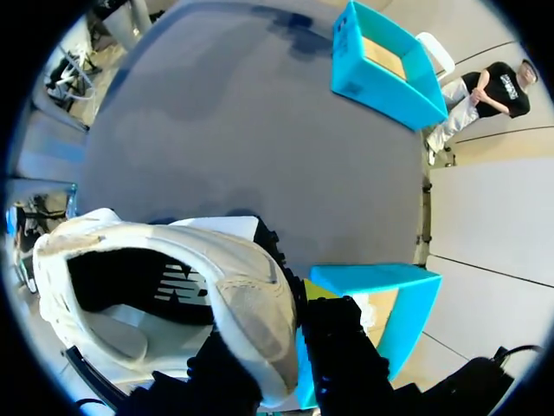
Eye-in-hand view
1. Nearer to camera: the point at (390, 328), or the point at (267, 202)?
The point at (267, 202)
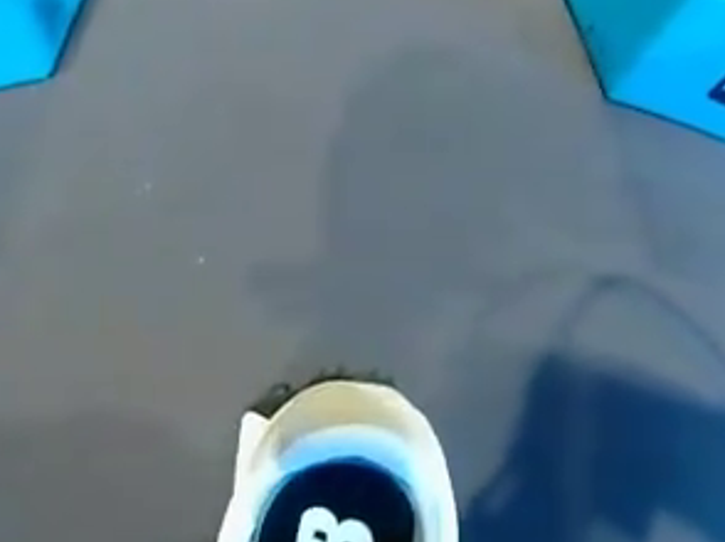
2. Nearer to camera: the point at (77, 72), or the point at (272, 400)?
The point at (272, 400)
